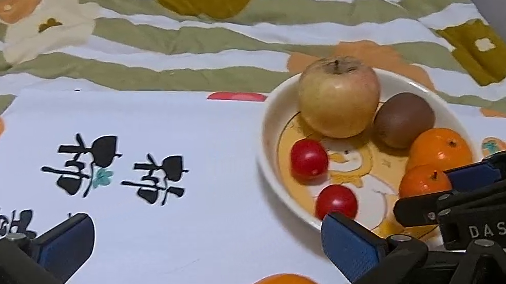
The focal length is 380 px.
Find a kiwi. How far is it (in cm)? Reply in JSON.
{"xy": [405, 116], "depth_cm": 29.5}
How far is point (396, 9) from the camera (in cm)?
75.8
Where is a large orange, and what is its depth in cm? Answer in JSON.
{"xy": [442, 148], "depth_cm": 25.4}
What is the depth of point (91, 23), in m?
0.811
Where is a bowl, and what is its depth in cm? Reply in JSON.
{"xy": [362, 164], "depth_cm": 30.1}
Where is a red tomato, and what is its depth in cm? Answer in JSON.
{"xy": [308, 158], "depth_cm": 28.1}
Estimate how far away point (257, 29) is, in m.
0.786
